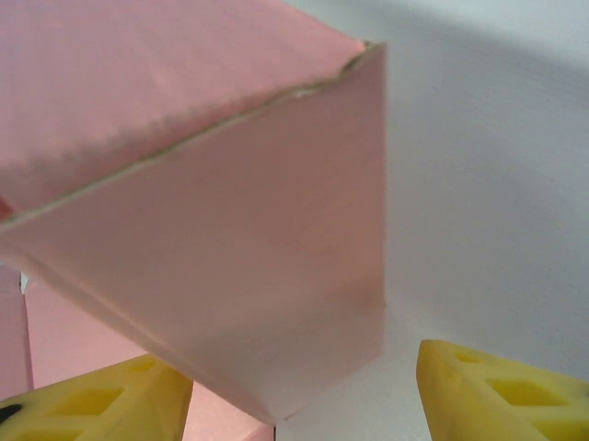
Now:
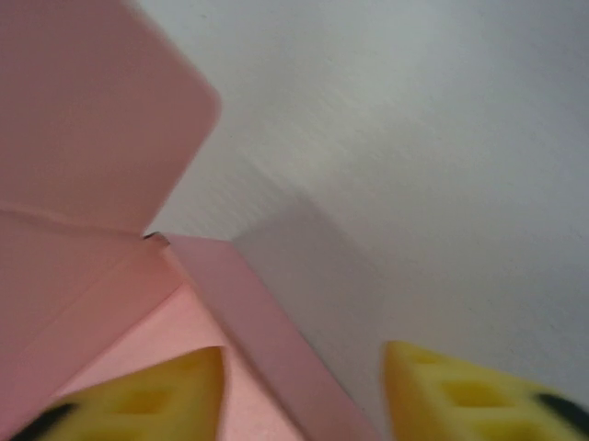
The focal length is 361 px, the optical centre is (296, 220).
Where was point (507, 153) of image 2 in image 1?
[479, 155]
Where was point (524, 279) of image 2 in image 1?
[489, 221]
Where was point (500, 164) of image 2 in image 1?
[475, 161]
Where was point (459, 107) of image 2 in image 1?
[453, 134]
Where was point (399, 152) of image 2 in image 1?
[419, 158]
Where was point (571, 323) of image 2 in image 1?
[518, 245]
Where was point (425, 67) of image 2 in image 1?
[435, 117]
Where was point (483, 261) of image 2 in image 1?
[465, 212]
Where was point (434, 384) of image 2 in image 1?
on the gripper
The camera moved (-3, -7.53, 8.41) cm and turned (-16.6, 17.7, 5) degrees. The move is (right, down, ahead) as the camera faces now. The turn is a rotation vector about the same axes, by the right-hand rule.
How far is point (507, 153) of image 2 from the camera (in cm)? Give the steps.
Same point in image 1: (479, 155)
Lens distortion: small
With the camera's turn undone = (479, 155) rotated by (16.6, -17.7, -5) degrees = (354, 39)
Disparity in x = 354 - 507 = -153 px
Pixels from centre = 354 - 296 = 58 px
Depth = (focal length * move right - pixels from centre * move ahead) / disparity = (361 * (-3) - 58 * 8.41) / (-153) = (-1083 - 487.78) / (-153) = -1570.78 / (-153) = 10.3 cm
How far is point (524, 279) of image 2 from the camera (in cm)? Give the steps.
Same point in image 1: (489, 221)
Lens distortion: small
With the camera's turn undone = (489, 221) rotated by (16.6, -17.7, -5) degrees = (362, 107)
Disparity in y = 107 - 279 = -172 px
Pixels from centre = 107 - 220 = -113 px
Depth = (focal length * move down - pixels from centre * move ahead) / disparity = (361 * (-7.53) - (-113) * 8.41) / (-172) = (-2718.33 - (-950.33)) / (-172) = -1768 / (-172) = 10.3 cm
